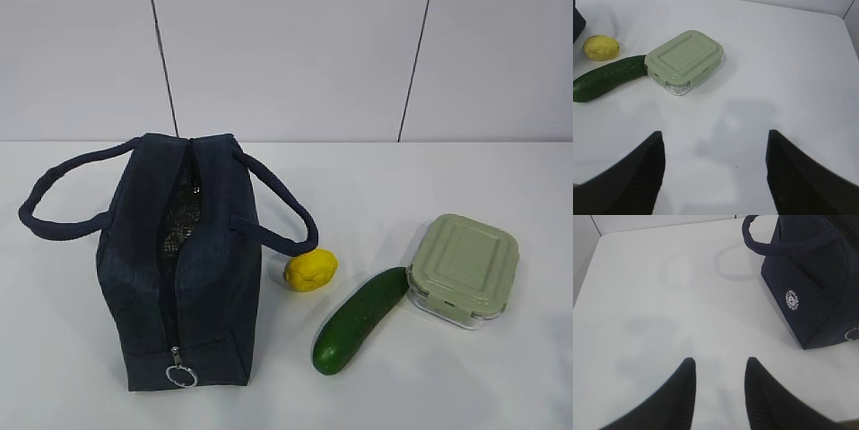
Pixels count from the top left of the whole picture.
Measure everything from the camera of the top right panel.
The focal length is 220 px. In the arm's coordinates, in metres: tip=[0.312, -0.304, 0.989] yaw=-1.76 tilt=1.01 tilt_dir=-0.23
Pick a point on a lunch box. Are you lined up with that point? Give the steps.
Lunch box: at (684, 60)
Spot straight below the gripper: (700, 207)
Offset right in the image ≈ -0.036 m
Offset up in the image ≈ 0.234 m
Image right, in the arm's axes = (cos(yaw), sin(yaw)) = (cos(-1.76), sin(-1.76)) = (-0.188, -0.982)
Image up, in the arm's axes = (-sin(yaw), cos(yaw)) = (0.982, -0.188)
Move = offset right × image right + offset up × image up = -0.036 × (-0.188, -0.982) + 0.234 × (0.982, -0.188) = (0.237, -0.009) m
Target = tip + move = (0.312, -0.304) + (0.237, -0.009) = (0.549, -0.313) m
Length of the move = √(0.237² + (-0.009)²) = 0.237 m
Lined up (within 0.02 m)? 0.237 ≥ 0.02, so no
